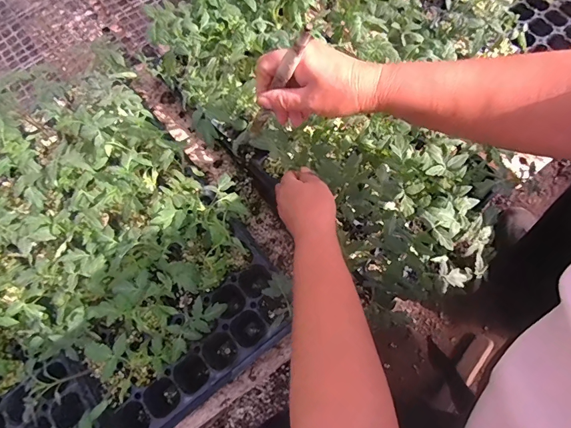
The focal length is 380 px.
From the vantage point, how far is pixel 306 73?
13.08 inches

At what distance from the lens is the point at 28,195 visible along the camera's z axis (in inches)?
17.44

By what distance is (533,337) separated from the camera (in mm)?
249

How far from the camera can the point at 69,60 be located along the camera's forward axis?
0.719m

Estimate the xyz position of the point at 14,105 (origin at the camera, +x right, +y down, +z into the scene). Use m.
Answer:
(-0.368, -0.148, 0.513)

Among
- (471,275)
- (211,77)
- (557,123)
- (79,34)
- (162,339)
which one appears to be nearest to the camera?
(557,123)

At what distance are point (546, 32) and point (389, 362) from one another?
609mm

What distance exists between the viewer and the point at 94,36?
0.735m

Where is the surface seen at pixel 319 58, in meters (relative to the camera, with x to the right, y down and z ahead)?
(0.029, -0.135, 0.327)

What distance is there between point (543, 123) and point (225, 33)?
40.3 cm

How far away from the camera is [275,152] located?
44.5cm

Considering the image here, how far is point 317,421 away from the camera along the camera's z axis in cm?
23.9

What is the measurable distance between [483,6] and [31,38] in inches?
31.92

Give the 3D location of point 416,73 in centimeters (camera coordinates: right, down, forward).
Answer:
(10.9, -11.7, 31.3)

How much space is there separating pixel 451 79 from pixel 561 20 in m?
0.487

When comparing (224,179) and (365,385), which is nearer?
(365,385)

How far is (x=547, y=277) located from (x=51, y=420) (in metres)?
0.780

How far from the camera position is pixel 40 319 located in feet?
1.329

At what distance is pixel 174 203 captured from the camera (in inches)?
16.64

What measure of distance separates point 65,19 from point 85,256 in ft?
1.935

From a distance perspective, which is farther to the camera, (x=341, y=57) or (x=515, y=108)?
(x=341, y=57)

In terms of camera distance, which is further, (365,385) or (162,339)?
(162,339)

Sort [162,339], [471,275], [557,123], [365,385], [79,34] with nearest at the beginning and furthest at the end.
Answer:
1. [365,385]
2. [557,123]
3. [162,339]
4. [471,275]
5. [79,34]
